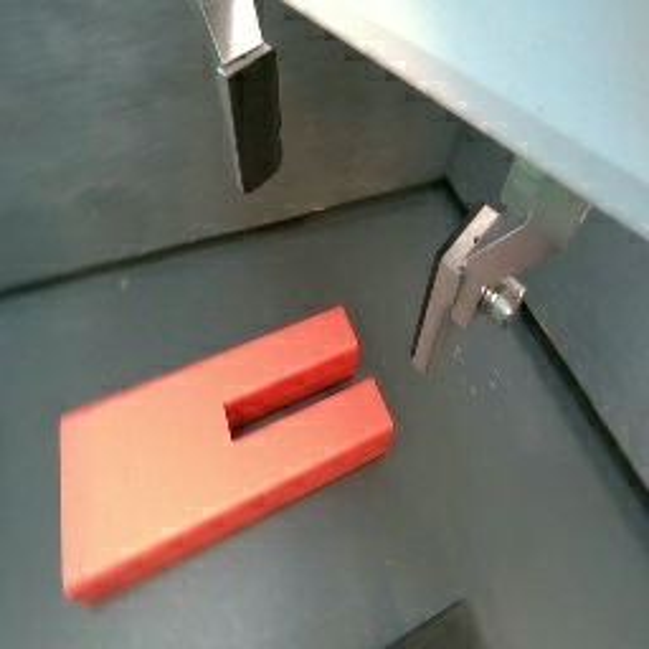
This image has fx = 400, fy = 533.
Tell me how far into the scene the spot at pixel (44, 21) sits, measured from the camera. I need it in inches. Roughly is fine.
About 9 inches.

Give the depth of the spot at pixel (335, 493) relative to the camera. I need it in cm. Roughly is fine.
About 20 centimetres.

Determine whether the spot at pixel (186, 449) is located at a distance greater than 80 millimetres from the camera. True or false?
True.

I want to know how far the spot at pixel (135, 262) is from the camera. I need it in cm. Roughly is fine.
About 27 centimetres.

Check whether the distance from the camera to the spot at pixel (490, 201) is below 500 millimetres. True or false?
True.

